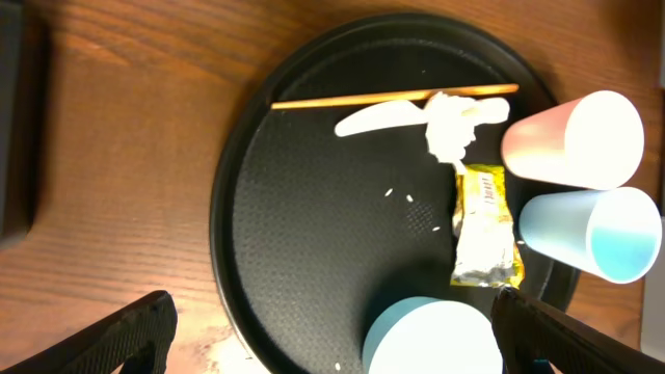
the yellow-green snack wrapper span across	53 mm.
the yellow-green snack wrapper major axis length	113 mm.
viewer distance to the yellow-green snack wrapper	302 mm.
